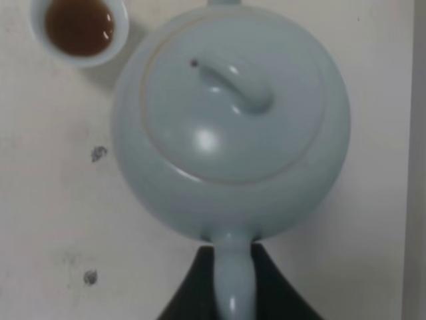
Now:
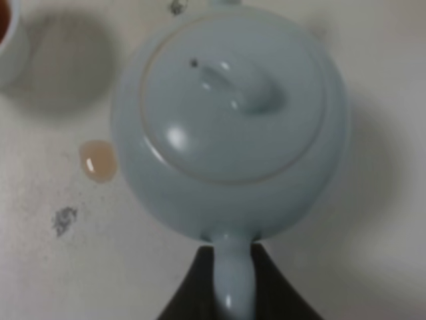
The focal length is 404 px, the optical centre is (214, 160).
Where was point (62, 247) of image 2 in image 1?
[93, 168]
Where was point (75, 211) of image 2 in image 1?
[106, 150]
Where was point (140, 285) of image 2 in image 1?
[134, 202]
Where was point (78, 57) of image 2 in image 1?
[130, 54]
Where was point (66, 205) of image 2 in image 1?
[101, 144]
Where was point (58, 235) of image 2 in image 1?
[93, 161]
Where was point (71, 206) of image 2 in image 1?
[104, 146]
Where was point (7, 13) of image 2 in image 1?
[103, 20]
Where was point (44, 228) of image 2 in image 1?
[85, 154]
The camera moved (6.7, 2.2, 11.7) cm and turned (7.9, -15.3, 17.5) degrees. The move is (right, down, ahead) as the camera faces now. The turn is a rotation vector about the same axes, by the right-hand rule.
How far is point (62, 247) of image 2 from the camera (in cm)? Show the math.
Same point in image 1: (93, 168)
Lens distortion: small
Without the rotation = (93, 168) rotated by (-7.9, 15.3, -17.5) degrees = (218, 241)
Disparity in x = 218 - 62 = 156 px
Pixels from centre = 218 - 214 = 4 px
Depth = (focal length × move right - pixels from centre × move ahead) / disparity = (404 × 6.7 - 4 × 11.7) / 156 = (2706.8 - 46.8) / 156 = 2660 / 156 = 17.1 cm
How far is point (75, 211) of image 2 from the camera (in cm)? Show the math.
Same point in image 1: (106, 150)
Lens distortion: small
Without the rotation = (106, 150) rotated by (-7.9, 15.3, -17.5) degrees = (225, 221)
Disparity in x = 225 - 75 = 150 px
Pixels from centre = 225 - 214 = 11 px
Depth = (focal length × move right - pixels from centre × move ahead) / disparity = (404 × 6.7 - 11 × 11.7) / 150 = (2706.8 - 128.7) / 150 = 2578.1 / 150 = 17.2 cm
